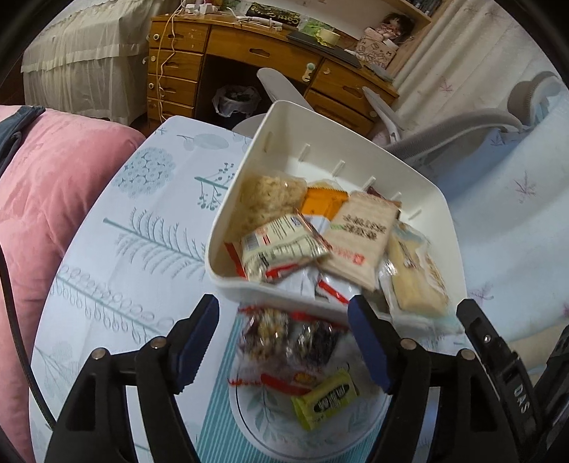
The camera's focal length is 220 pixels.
The depth of the spot at 449,155 exceeds that of the spot at 187,305 by 332 mm.
The depth of the spot at 338,85 exceeds that of the spot at 138,153 by 515 mm.
The depth of the spot at 433,231 exceeds that of the spot at 387,218 by 97 mm.
The spot at 345,412 has a depth from the camera of 186 mm.
The straight-line distance between the spot at 433,231 and the spot at 338,85 is 753 mm.
